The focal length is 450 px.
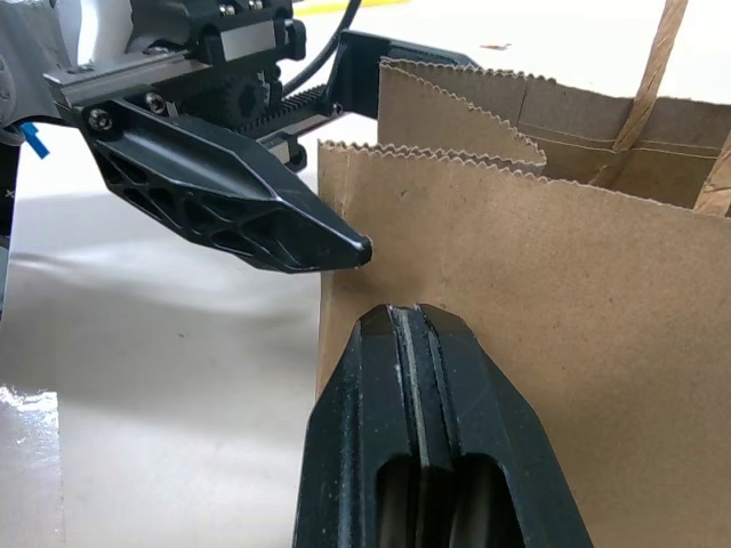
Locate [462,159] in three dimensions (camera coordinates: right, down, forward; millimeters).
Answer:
(21, -23, 91)

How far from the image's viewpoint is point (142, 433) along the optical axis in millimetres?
179

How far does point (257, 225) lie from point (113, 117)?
0.159 ft

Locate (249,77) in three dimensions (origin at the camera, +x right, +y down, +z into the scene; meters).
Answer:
(-0.036, -0.065, 0.148)

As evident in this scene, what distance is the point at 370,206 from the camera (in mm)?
100

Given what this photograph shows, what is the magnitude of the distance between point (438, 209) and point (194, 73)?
3.38 inches

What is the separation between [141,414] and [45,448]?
0.037 m

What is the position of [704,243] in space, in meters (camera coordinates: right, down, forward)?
(0.060, -0.005, 0.078)

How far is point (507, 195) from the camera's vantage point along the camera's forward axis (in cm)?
8.9

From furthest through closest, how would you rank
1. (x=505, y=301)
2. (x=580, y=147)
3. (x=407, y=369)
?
(x=580, y=147)
(x=505, y=301)
(x=407, y=369)

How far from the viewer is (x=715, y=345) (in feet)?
0.267

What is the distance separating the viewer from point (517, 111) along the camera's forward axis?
0.148 metres

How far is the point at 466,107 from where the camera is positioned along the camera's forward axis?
11.3cm

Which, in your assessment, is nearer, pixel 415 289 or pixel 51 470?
pixel 415 289

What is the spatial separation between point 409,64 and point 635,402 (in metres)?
0.105

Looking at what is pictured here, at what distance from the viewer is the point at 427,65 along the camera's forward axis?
13.3 centimetres

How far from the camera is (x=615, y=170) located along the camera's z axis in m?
0.157

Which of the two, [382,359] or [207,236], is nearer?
[382,359]

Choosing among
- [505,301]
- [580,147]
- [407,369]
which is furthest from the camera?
[580,147]

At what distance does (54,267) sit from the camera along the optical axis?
252 mm

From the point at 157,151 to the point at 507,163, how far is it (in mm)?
82

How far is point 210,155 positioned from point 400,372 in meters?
0.069
